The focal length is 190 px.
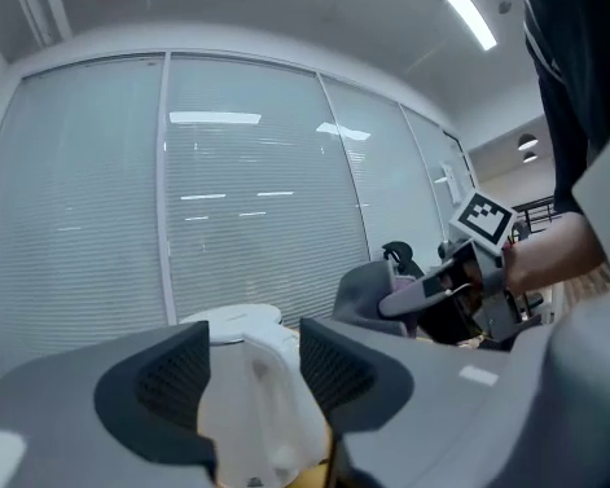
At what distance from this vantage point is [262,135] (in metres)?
0.97

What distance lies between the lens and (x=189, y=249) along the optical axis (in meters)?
0.73

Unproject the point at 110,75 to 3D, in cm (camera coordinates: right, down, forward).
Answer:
(-105.8, -97.7, 51.8)

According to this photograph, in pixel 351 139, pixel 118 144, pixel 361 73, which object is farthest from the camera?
pixel 361 73

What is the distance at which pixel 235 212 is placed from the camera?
2.792 ft

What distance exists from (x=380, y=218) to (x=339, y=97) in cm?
100.9

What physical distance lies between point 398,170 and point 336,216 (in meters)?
0.86

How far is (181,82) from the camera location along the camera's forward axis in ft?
2.46

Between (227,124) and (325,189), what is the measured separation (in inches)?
26.23

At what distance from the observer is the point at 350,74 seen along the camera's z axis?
151.0 cm

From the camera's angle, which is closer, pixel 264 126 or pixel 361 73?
pixel 264 126

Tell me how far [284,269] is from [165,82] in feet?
4.12

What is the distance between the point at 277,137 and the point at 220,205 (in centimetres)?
53.1

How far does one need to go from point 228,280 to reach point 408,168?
68.54 inches

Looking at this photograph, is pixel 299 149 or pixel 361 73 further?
pixel 361 73

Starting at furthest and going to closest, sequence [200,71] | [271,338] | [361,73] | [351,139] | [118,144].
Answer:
[361,73] > [351,139] > [200,71] > [118,144] > [271,338]

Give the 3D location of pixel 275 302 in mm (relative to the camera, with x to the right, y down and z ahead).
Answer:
(-134, 278, 905)

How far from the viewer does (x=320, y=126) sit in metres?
1.19

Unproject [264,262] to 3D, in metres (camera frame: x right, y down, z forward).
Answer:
(-0.186, 0.087, 0.901)

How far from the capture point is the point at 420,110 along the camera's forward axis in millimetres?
2157

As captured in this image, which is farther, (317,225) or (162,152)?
(317,225)

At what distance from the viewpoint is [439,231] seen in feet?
5.87

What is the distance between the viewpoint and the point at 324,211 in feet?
3.63
